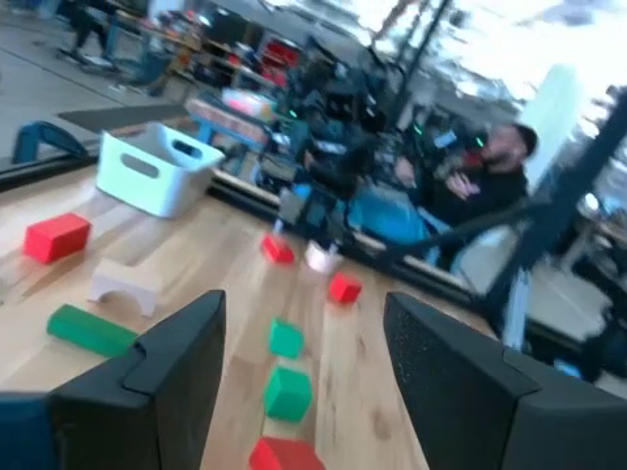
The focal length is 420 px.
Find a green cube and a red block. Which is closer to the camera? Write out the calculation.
Green cube: at (288, 398), depth ≈ 34.6 cm
Red block: at (55, 235), depth ≈ 40.5 cm
Compare the depths: 34.6 < 40.5
Closer to the camera: green cube
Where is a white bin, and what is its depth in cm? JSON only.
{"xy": [157, 165], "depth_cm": 57.1}
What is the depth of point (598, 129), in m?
0.65
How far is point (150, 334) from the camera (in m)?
0.08
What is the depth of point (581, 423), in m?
0.05
